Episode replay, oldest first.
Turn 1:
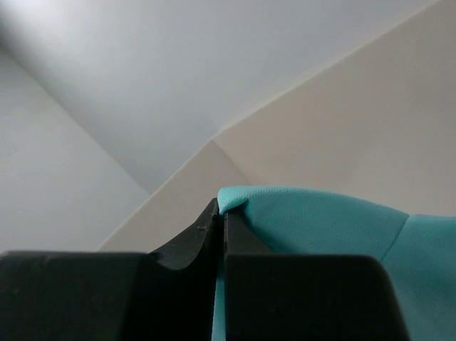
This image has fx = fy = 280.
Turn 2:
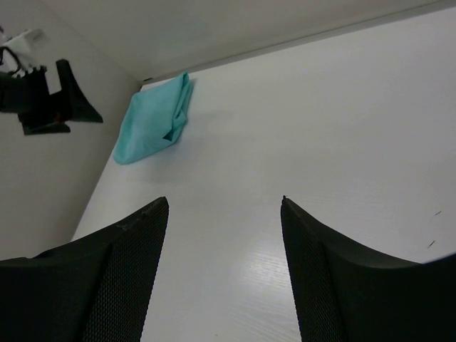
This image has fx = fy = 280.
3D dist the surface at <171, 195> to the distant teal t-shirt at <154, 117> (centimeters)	22.3
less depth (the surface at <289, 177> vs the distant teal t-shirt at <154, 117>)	surface at <289, 177>
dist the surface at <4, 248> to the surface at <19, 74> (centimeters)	44.9
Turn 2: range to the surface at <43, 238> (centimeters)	71.3
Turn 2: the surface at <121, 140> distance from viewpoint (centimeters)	73.4
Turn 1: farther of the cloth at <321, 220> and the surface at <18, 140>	surface at <18, 140>
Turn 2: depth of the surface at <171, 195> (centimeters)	56.7
